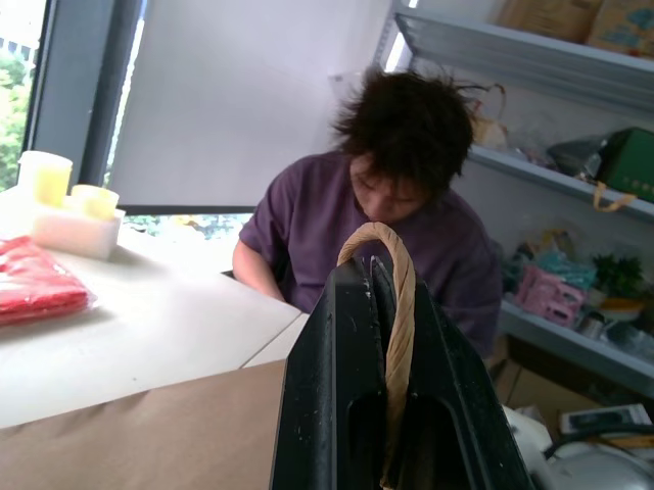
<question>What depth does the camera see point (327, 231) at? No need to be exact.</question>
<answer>87 centimeters</answer>
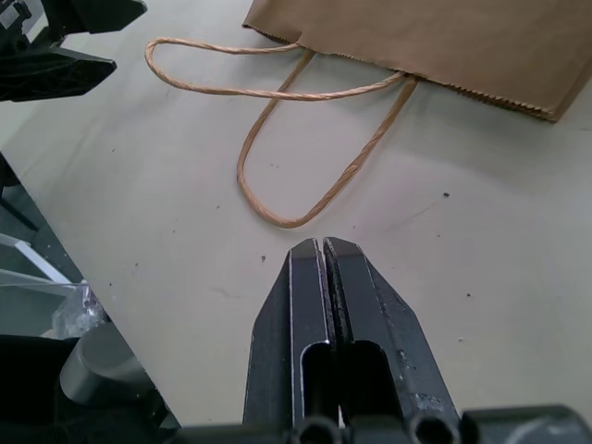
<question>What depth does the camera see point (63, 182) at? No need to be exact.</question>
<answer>28 centimeters</answer>
